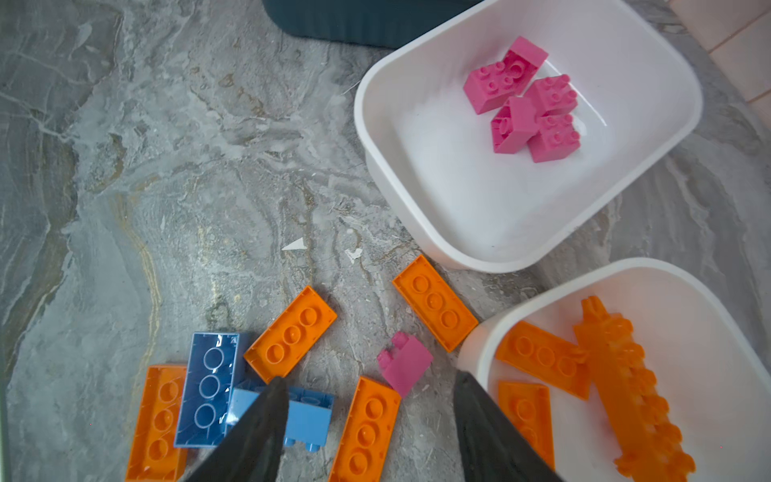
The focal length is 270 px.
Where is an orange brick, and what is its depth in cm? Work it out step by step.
Location: (366, 430)
Opposite edges: (344, 428), (389, 442)
Size in the image = √((389 − 344)² + (442 − 428)²) = 47 px
True size ≈ 3.2 cm
Distance = focal length × true size ÷ size in the image = 270 × 3.2 ÷ 47 = 18.4 cm
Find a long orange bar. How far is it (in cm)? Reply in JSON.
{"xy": [629, 384], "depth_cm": 18.1}
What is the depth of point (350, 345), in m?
0.21
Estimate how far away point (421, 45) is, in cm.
20.0
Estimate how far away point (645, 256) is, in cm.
23.4
